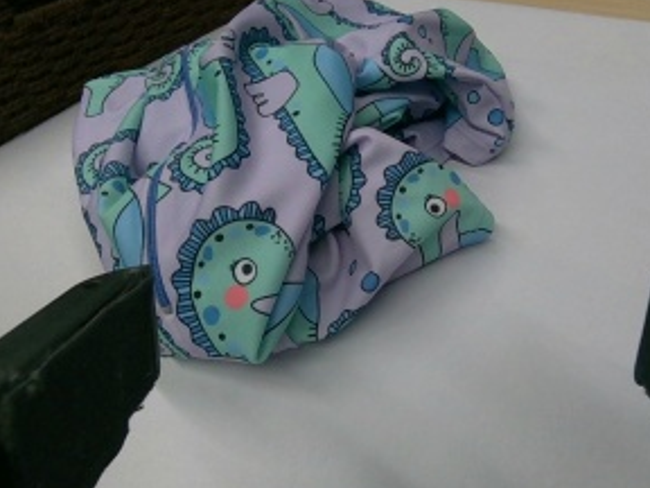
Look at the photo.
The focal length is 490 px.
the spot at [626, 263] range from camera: 0.200 m.
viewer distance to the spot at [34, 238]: 0.283 m.
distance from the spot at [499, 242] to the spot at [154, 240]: 0.147 m.
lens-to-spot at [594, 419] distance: 0.158 m.
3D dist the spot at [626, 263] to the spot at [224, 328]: 0.165 m.
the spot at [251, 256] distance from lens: 0.171 m.
